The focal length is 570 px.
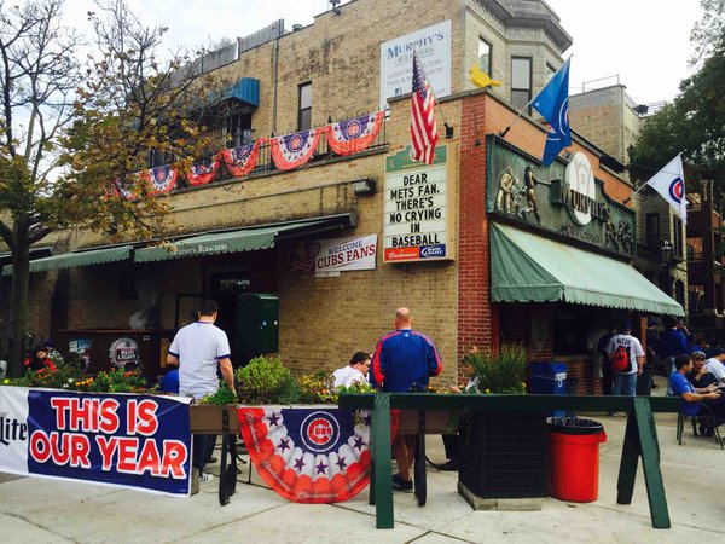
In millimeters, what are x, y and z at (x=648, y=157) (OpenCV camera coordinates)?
(11307, -4518, 22688)

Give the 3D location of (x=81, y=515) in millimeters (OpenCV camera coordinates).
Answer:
(-2421, 2098, 4941)

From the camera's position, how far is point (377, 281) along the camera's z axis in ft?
34.7

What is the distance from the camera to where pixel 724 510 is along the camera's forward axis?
5.37m

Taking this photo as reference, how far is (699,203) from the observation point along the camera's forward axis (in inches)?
1243

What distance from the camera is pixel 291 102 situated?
21156 millimetres

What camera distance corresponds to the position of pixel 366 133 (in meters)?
12.0

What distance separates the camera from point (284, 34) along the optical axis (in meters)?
22.2

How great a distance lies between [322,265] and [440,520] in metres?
7.17

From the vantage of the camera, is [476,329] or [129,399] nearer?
[129,399]

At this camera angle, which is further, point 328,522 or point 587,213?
point 587,213

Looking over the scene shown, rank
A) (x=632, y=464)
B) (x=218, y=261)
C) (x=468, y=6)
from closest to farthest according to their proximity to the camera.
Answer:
1. (x=632, y=464)
2. (x=218, y=261)
3. (x=468, y=6)

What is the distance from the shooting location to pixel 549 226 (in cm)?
1119

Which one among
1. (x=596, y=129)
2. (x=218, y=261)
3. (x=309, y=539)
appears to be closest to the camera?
(x=309, y=539)

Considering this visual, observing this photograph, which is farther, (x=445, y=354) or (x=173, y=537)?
(x=445, y=354)

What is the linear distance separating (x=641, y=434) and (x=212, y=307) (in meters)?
4.13

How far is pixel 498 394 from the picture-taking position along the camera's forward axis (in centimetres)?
494

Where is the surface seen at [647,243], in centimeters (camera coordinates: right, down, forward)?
(1206, -120, 2430)

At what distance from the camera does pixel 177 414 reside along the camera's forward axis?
5168 millimetres

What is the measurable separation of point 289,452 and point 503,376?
2069 millimetres

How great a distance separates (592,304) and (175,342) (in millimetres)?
6616

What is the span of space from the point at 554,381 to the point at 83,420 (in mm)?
7210

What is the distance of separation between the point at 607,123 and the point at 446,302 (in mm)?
17715
